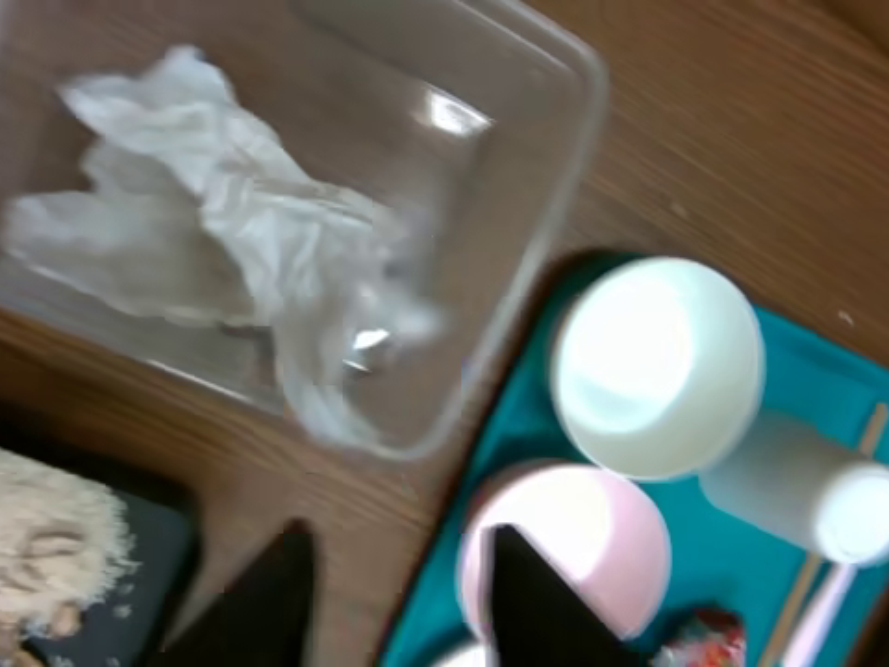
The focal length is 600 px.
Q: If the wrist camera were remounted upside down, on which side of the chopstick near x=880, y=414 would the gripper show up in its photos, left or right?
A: Right
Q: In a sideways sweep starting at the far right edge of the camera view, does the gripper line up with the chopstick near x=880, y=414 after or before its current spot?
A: Before
